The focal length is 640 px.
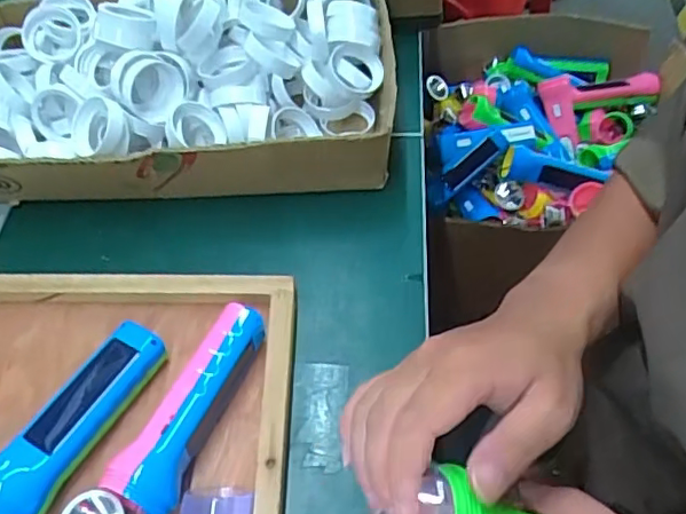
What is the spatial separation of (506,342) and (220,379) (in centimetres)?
22.7

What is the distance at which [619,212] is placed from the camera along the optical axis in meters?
0.42

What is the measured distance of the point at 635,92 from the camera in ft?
3.64

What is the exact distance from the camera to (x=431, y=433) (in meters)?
0.28

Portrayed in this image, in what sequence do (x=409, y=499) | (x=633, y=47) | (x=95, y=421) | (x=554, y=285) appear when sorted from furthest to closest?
(x=633, y=47) > (x=95, y=421) > (x=554, y=285) > (x=409, y=499)

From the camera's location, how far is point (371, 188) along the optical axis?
597 mm

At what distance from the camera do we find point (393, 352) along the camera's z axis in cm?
51.2

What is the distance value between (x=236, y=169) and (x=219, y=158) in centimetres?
2.1

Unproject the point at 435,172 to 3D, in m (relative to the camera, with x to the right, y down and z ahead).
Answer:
(0.138, -0.126, 0.956)

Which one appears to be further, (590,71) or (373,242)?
(590,71)

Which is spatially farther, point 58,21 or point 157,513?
point 58,21

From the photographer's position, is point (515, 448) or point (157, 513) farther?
point (157, 513)

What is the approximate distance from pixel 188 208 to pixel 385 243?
18.7 cm

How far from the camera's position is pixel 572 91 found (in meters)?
1.07

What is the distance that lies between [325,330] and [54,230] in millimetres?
279

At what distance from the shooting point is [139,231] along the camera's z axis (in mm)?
585

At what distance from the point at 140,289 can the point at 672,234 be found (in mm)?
393

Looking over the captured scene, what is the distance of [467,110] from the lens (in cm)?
98.2

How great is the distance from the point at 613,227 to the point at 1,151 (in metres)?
0.49

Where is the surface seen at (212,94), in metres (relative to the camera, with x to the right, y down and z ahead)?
(-0.117, -0.146, 0.572)

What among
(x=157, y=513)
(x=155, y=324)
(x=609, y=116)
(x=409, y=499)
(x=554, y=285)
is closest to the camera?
(x=409, y=499)

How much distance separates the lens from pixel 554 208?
890 mm

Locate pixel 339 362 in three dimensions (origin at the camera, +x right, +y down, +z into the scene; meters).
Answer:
(-0.003, 0.083, 0.504)
